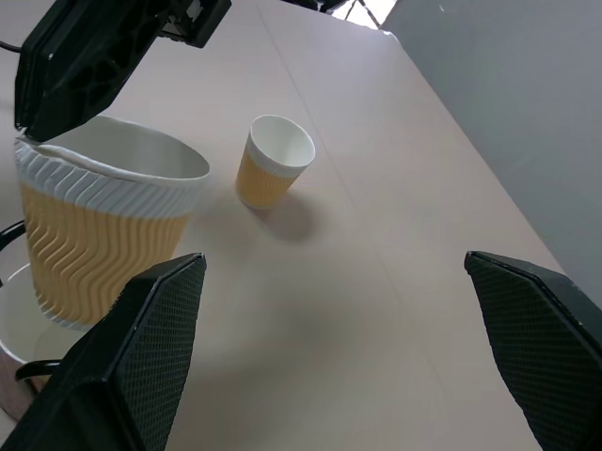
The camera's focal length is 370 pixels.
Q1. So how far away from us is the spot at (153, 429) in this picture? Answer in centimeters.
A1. approximately 6.7 cm

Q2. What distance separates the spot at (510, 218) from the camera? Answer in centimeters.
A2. approximately 67.3 cm

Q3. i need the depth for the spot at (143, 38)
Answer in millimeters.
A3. approximately 132 mm

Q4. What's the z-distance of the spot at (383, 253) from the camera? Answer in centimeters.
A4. approximately 46.3 cm

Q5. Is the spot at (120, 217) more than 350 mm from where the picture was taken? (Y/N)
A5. N

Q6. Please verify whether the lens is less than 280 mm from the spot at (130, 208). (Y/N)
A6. Y

